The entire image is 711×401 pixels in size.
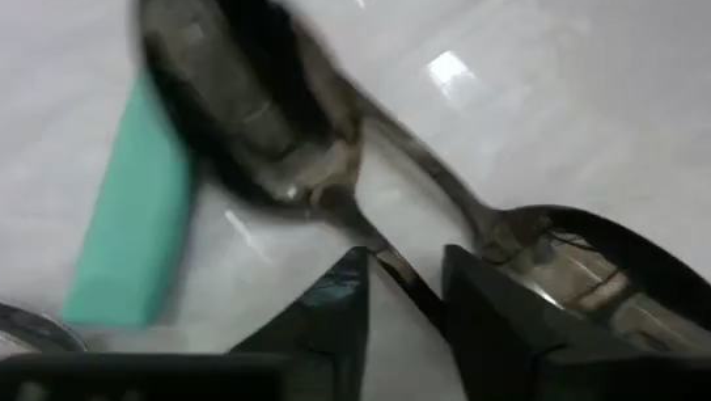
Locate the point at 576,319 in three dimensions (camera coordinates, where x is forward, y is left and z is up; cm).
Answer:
(6.6, -3.5, -1.9)

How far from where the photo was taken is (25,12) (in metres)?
0.108

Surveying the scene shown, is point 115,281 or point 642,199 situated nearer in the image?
point 115,281

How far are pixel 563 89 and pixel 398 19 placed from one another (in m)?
0.054

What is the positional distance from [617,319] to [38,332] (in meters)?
0.135

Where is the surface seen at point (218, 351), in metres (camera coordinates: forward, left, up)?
(0.101, 0.033, -0.036)

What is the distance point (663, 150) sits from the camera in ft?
0.416

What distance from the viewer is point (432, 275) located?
10.9cm

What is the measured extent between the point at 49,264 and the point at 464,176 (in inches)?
4.07

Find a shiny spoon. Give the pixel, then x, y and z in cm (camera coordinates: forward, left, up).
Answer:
(605, 267), at (10.7, -6.4, -1.7)

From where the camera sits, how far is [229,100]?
0.348 feet

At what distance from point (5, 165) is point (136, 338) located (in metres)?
0.051

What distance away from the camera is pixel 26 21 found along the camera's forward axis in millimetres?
107

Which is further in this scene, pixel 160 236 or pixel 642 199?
pixel 642 199

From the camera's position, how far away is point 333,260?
0.354ft

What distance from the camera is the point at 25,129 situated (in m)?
0.102

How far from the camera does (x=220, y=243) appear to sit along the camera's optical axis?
0.347 feet
